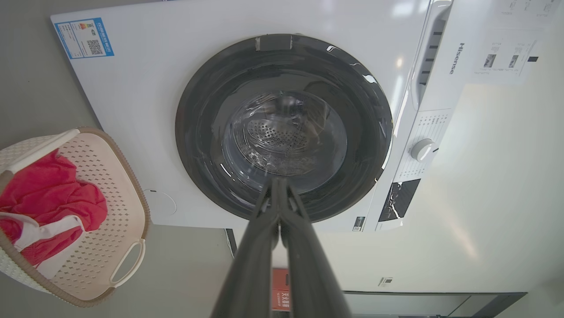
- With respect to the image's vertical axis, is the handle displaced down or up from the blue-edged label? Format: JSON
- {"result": "down"}
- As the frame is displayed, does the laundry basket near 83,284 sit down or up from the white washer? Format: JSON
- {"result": "down"}
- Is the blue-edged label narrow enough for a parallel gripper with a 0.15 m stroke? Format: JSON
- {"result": true}
